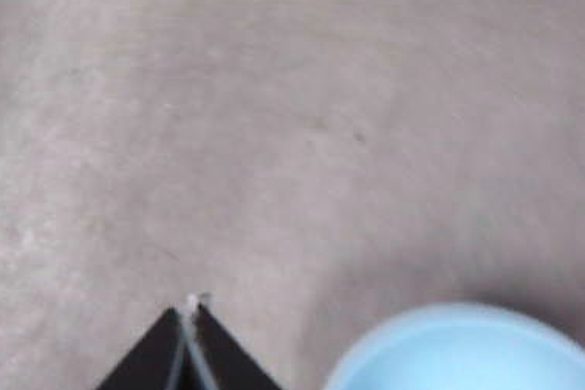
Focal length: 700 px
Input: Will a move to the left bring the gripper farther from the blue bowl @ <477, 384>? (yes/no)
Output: yes
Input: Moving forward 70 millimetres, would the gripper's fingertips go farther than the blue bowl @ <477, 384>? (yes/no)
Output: no
